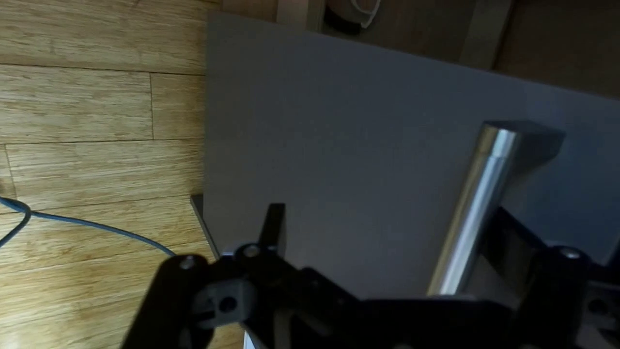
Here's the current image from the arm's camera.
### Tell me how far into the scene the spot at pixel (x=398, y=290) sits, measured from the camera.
9.3 in

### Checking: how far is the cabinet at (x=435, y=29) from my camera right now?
29.8 in

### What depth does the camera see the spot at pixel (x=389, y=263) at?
9.6 in

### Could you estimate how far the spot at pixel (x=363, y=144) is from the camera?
10.1 in

